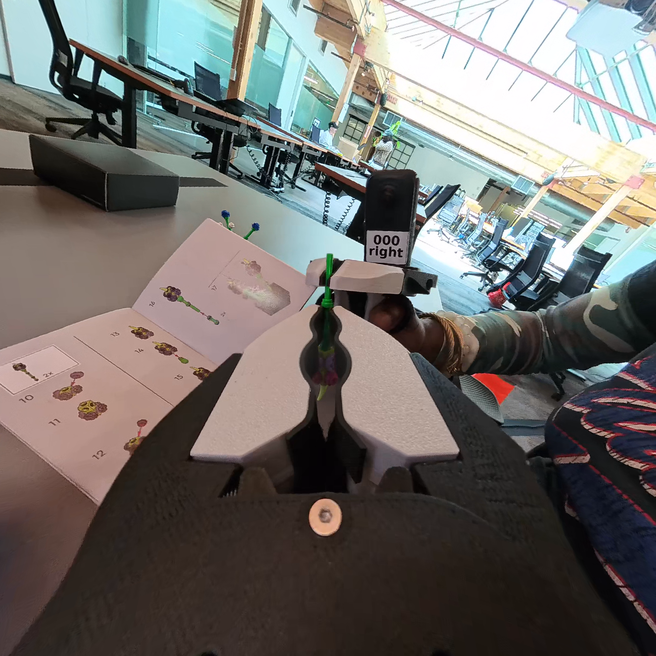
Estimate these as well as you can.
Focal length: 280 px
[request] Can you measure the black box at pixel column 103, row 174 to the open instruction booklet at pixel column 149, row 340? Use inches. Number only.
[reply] 9.8
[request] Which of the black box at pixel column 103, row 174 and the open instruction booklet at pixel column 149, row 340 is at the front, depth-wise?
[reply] open instruction booklet
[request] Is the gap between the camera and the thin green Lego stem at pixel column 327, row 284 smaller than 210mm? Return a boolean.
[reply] True
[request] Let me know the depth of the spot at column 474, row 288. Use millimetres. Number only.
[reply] 4221
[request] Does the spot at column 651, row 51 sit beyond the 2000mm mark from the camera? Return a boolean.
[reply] True
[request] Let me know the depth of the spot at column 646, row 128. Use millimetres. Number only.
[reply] 4209
